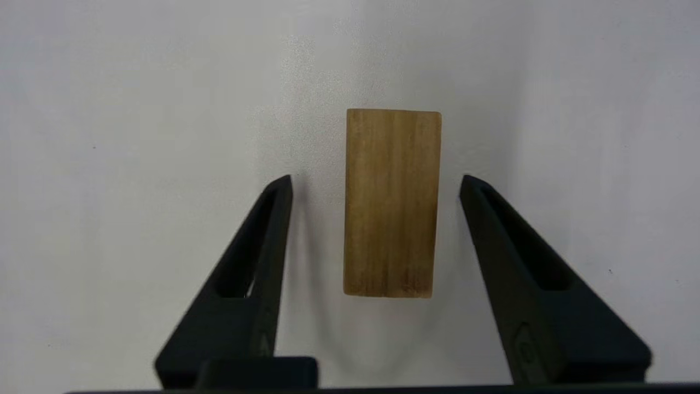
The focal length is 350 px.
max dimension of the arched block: 0.056 meters
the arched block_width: 0.028 meters
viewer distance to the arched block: 0.106 meters
